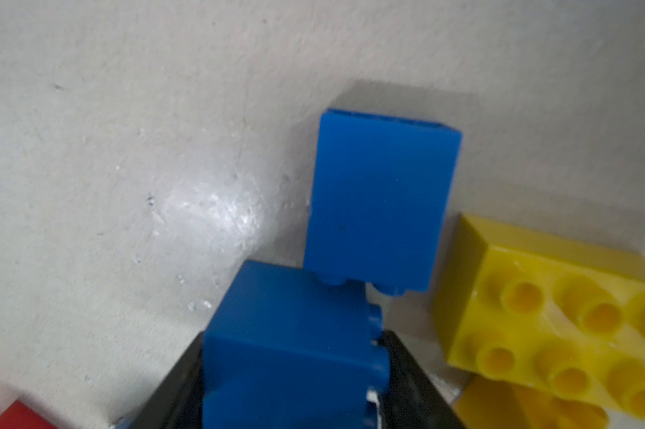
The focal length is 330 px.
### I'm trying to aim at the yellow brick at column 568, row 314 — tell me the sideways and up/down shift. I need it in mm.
right 63 and up 26

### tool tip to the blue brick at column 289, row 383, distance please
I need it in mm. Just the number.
16

